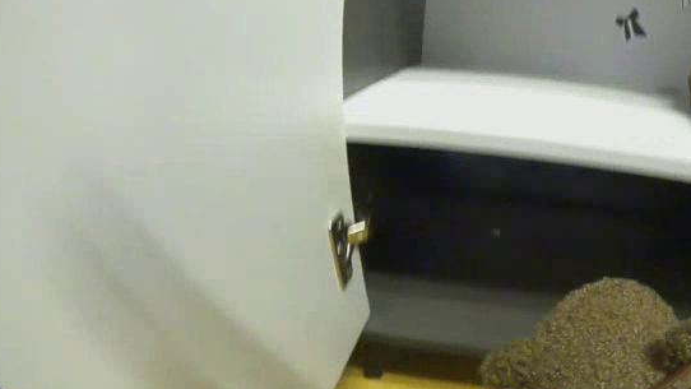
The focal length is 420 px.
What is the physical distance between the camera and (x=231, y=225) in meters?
0.20

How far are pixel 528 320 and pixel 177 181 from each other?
0.31 m

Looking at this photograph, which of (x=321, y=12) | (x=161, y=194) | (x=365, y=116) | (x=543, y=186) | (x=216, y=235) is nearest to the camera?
(x=161, y=194)

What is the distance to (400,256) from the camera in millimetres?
439

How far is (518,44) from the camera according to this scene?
0.43 m

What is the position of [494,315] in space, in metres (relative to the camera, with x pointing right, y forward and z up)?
(0.130, 0.336, -0.126)

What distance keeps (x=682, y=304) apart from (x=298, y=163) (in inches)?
15.13

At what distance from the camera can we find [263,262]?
0.22 metres

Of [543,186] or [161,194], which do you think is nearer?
[161,194]

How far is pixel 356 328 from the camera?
33.9cm

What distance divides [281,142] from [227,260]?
0.07 metres

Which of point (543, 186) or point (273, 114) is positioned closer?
point (273, 114)

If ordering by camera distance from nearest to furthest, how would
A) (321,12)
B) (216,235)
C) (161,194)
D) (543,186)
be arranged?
(161,194)
(216,235)
(321,12)
(543,186)

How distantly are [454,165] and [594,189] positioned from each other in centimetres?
18.9

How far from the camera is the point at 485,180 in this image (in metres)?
0.51

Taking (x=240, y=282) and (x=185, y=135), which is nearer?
(x=185, y=135)

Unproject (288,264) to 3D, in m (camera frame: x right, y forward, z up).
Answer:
(-0.036, 0.242, -0.046)

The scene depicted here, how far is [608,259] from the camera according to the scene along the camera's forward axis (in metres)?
0.37

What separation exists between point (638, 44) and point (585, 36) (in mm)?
66

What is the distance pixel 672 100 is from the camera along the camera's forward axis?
0.34 metres

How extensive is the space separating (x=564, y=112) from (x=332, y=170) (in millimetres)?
184

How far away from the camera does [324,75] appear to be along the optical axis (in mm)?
246

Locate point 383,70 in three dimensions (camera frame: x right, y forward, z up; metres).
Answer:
(0.028, 0.381, 0.135)
